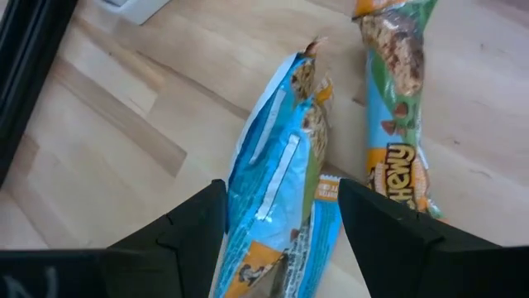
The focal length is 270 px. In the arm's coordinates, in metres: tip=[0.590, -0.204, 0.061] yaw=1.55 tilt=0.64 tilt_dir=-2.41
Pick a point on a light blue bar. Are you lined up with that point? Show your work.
Light blue bar: at (277, 210)
Where the gripper would land if lowered straight down: (308, 188)
Offset right in the picture ≈ -0.014 m
Offset up in the picture ≈ -0.010 m
Picture right, in the arm's axes = (cos(yaw), sin(yaw)) = (cos(1.55), sin(1.55)) = (0.021, 1.000)
Picture up, in the arm's axes = (-sin(yaw), cos(yaw)) = (-1.000, 0.021)
Move = offset right × picture right + offset up × picture up = -0.014 × (0.021, 1.000) + (-0.010) × (-1.000, 0.021) = (0.010, -0.014) m
New position = tip + move = (0.590, -0.204) + (0.010, -0.014) = (0.600, -0.218) m
Distance to move = √(0.010² + (-0.014)²) = 0.017 m
Lined up (within 0.02 m)? 0.017 < 0.02, so yes
